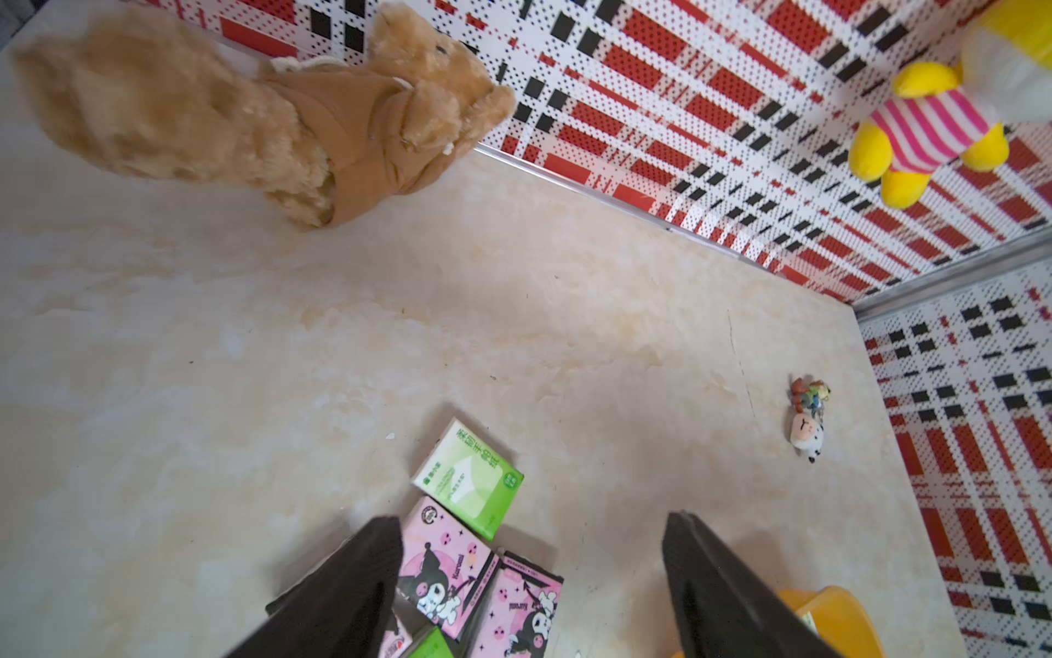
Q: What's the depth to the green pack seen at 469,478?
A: 28.2cm
